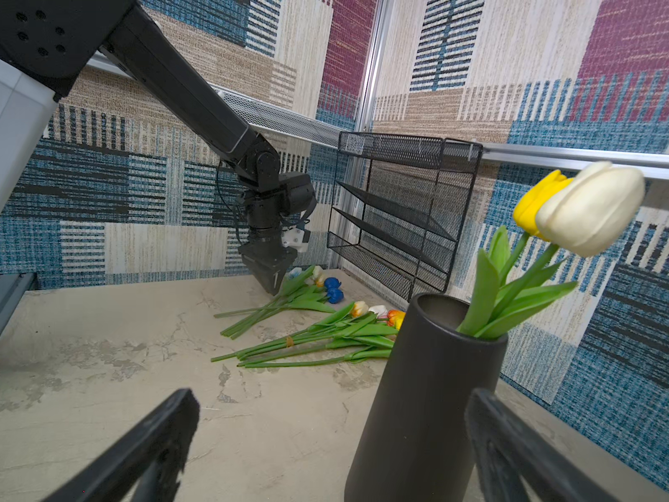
In this image, the depth of point (500, 148) is roughly 20.7 inches.
Along the camera's viewing axis, point (474, 42) is 23.3 inches out.
In this photo, of point (592, 187) and point (79, 202), the one closer to the camera is point (592, 187).
Point (453, 94) lies at roughly 25.1 inches from the camera.
The distance between the lens and point (449, 69) is 25.3 inches.
Looking through the camera, point (606, 440) is about 17.7 inches away.
